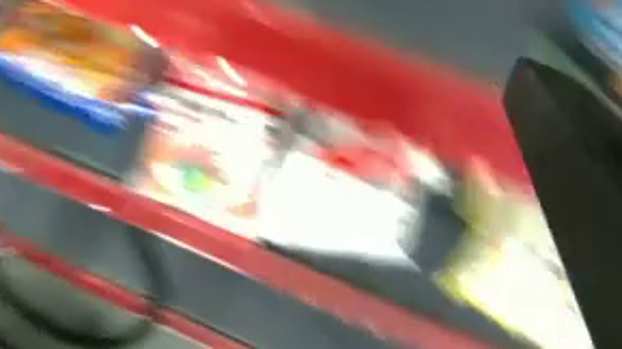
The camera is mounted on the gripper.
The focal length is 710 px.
checking depth order, the point at 166,5 or the point at 72,93 nearer the camera? Reply in plain English. Answer: Checking the point at 166,5 against the point at 72,93, the one with less depth is the point at 166,5.
Camera distance of the point at 48,272, in cm? Reply in plain English. Answer: The point at 48,272 has a depth from the camera of 107.0 centimetres.
Does the point at 263,121 lie farther from the camera than the point at 239,22? Answer: yes
What's the camera's distance to the point at 252,145, in cm? Reply in plain English. Answer: Looking through the camera, the point at 252,145 is about 67.3 centimetres away.
How far does the point at 128,20 lie from the point of view of this shot, in cm? Reply in plain English. Answer: The range from the camera to the point at 128,20 is 31.0 centimetres.
